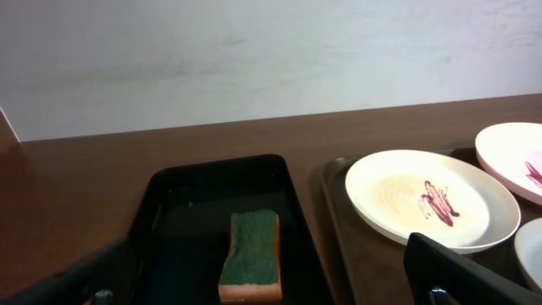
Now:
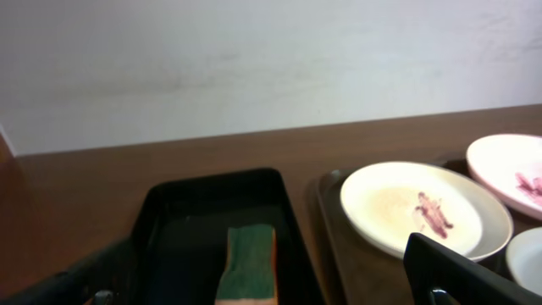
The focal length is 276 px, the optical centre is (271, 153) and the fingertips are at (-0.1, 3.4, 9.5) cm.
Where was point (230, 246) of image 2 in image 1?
[234, 231]
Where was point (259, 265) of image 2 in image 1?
[263, 251]
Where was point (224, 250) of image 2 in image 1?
[228, 235]
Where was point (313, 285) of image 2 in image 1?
[317, 270]
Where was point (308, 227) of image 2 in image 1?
[313, 213]
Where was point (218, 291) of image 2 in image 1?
[222, 277]
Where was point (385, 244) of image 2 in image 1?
[391, 231]
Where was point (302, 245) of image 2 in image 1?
[307, 231]
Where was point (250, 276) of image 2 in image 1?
[253, 261]
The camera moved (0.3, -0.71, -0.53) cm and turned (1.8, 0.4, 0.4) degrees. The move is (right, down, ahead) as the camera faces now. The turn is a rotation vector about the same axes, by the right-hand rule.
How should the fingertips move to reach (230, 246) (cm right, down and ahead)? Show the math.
Match in image 1: (234, 231)
Lens distortion: small
Without the rotation = (234, 231) rotated by (-1.8, -0.4, -0.4) degrees = (232, 241)
Disparity in y = 241 - 246 = -5 px, too small to triangulate
Depth ~ 29.5 cm
Right of the camera = (x - centre x) * depth / focal length = (230 - 271) * 29.5 / 276 = -4.4 cm
Down from the camera = (y - centre y) * depth / focal length = (246 - 153) * 29.5 / 276 = 9.9 cm
From the fingertips = (right, down, depth) - fingertips = (-4.4, 9.9, 29.5) - (-0.1, 3.4, 9.5) = (-4.3, 6.5, 20.0) cm
Would the fingertips close on that exact spot? no
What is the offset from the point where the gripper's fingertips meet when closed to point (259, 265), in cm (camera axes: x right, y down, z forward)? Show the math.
Match in image 1: (263, 251)
Lens distortion: small
Without the rotation = (263, 251) rotated by (-1.8, -0.4, -0.4) degrees = (262, 261)
Disparity in y = 261 - 265 = -4 px, too small to triangulate
Depth ~ 27.0 cm
Right of the camera = (x - centre x) * depth / focal length = (259 - 271) * 27.0 / 276 = -1.2 cm
Down from the camera = (y - centre y) * depth / focal length = (265 - 153) * 27.0 / 276 = 11.0 cm
From the fingertips = (right, down, depth) - fingertips = (-1.2, 11.0, 27.0) - (-0.1, 3.4, 9.5) = (-1.1, 7.6, 17.5) cm
Would the fingertips close on that exact spot? no
